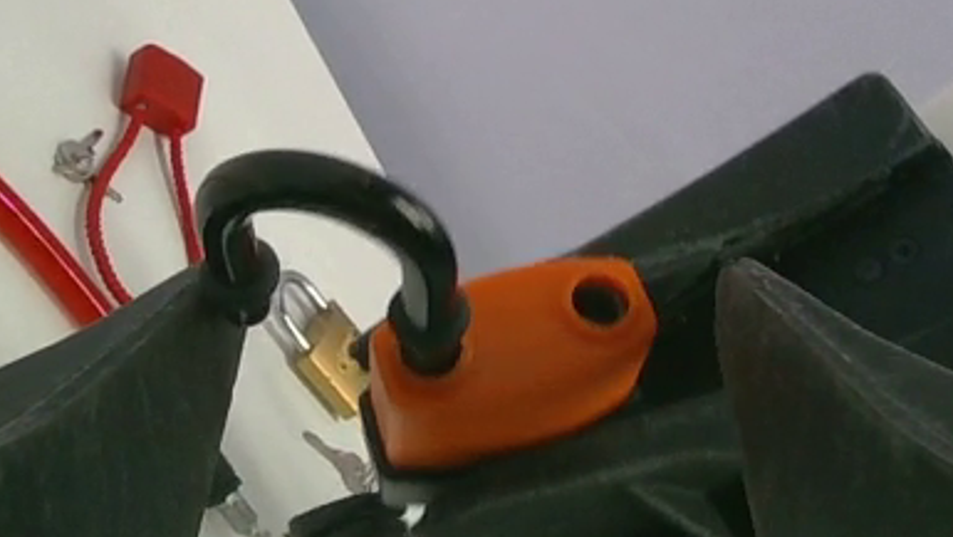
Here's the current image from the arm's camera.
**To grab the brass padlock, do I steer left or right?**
Left.

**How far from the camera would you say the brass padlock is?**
459 millimeters.

